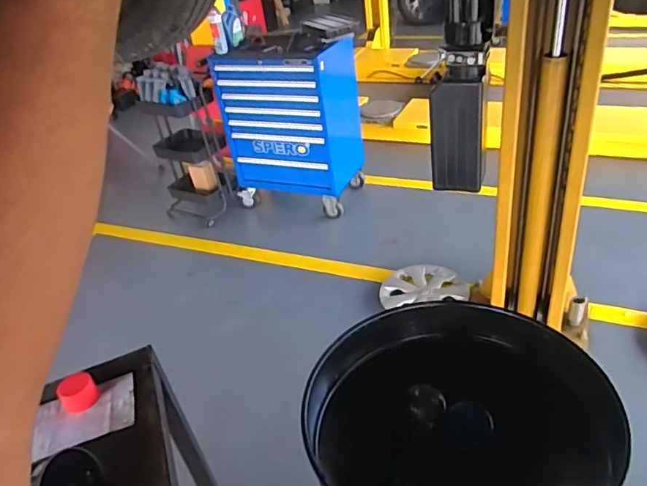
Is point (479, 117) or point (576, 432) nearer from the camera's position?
point (576, 432)

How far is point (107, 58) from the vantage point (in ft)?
0.658

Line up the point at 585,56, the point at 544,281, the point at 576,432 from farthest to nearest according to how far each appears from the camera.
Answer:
the point at 544,281
the point at 585,56
the point at 576,432

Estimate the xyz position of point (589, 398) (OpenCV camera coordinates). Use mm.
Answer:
(366, 213, 687)

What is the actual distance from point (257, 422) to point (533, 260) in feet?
3.965

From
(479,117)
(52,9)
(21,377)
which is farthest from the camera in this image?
(479,117)

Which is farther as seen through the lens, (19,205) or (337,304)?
(337,304)

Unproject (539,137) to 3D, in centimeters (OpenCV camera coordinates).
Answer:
(75.4, -36.8, 173.9)

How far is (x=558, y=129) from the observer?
65.73 inches

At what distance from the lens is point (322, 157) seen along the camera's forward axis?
9.630 ft

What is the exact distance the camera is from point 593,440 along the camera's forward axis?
0.671 m

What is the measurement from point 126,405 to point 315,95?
2.049 meters

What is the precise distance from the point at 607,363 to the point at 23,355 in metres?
2.252

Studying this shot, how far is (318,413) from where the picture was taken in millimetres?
745

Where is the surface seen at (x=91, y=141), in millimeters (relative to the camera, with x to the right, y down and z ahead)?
(-88, -39, 199)

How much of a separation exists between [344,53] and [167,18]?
5.864 feet

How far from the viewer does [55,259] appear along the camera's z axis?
191mm

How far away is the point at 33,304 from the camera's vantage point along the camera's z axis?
189 millimetres

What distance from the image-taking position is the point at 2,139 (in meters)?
0.168

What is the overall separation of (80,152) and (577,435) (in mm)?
738

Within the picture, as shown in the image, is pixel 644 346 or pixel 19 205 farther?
pixel 644 346

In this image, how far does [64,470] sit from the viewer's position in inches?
38.09

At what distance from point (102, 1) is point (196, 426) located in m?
1.895
